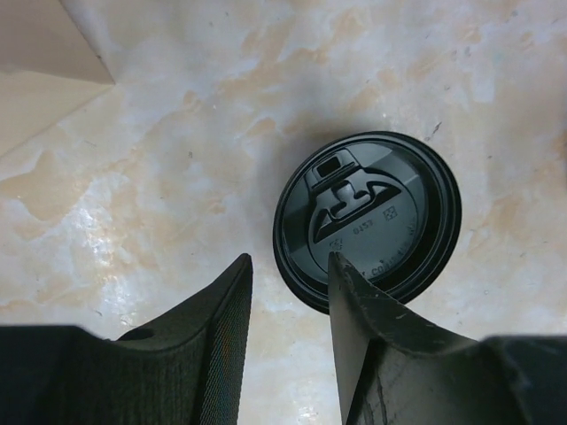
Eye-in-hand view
Q: How far forward must the end effector still travel before its fingertips draw level with the black lid? Report lengths in centimetres. Roughly is fine. Number only.
A: 4
Q: Tell me if the black lid is further right than the fingers. Answer yes or no.
A: yes
